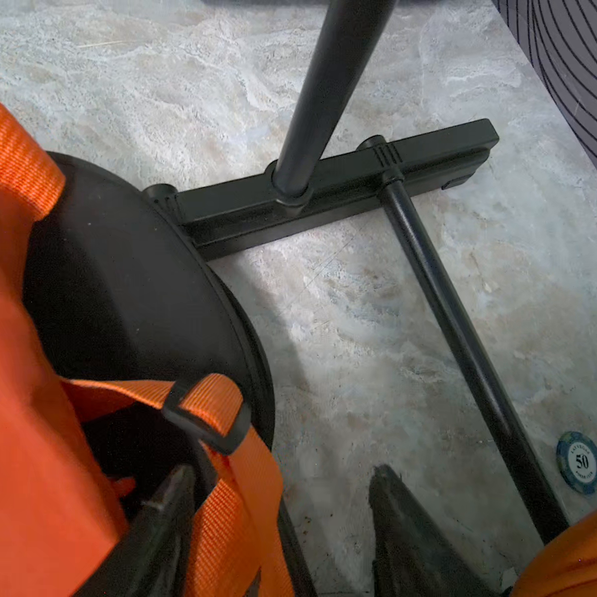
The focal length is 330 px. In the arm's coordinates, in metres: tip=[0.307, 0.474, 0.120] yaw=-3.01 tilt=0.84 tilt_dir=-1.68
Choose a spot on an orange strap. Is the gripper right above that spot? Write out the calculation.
Orange strap: pixel (234, 548)
Spot straight below the gripper: (260, 475)
Offset right in the image: about -0.009 m
Offset up in the image: about -0.017 m
Image right, in the arm's axes = (cos(yaw), sin(yaw)) = (cos(-3.01), sin(-3.01)) = (-0.991, -0.131)
Image up, in the arm's axes = (-sin(yaw), cos(yaw)) = (0.131, -0.991)
Move = offset right * image right + offset up * image up = -0.009 * (-0.991, -0.131) + (-0.017) * (0.131, -0.991) = (0.007, 0.018) m
Target = tip + move = (0.307, 0.474) + (0.007, 0.018) = (0.314, 0.492) m
Distance to move = sqrt(0.007^2 + 0.018^2) = 0.019 m
Lined up (within 0.02 m)? 0.019 < 0.02, so yes
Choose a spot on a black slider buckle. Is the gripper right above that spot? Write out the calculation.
Black slider buckle: pixel (188, 421)
Spot straight below the gripper: (260, 475)
Offset right in the image: about -0.025 m
Offset up in the image: about 0.016 m
Image right, in the arm's axes = (cos(yaw), sin(yaw)) = (cos(-3.01), sin(-3.01)) = (-0.991, -0.131)
Image up, in the arm's axes = (-sin(yaw), cos(yaw)) = (0.131, -0.991)
Move = offset right * image right + offset up * image up = -0.025 * (-0.991, -0.131) + 0.016 * (0.131, -0.991) = (0.027, -0.013) m
Target = tip + move = (0.307, 0.474) + (0.027, -0.013) = (0.334, 0.461) m
Distance to move = sqrt(0.027^2 + (-0.013)^2) = 0.030 m
Lined up (within 0.02 m)? 0.030 >= 0.02, so no
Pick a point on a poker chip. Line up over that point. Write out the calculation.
Poker chip: pixel (576, 452)
Spot straight below the gripper: (260, 475)
Offset right in the image: about 0.267 m
Offset up in the image: about -0.002 m
Image right, in the arm's axes = (cos(yaw), sin(yaw)) = (cos(-3.01), sin(-3.01)) = (-0.991, -0.131)
Image up, in the arm's axes = (-sin(yaw), cos(yaw)) = (0.131, -0.991)
Move = offset right * image right + offset up * image up = 0.267 * (-0.991, -0.131) + (-0.002) * (0.131, -0.991) = (-0.265, -0.033) m
Target = tip + move = (0.307, 0.474) + (-0.265, -0.033) = (0.042, 0.441) m
Distance to move = sqrt((-0.265)^2 + (-0.033)^2) = 0.267 m
Lined up to begin with (within 0.02 m)? 0.267 >= 0.02, so no
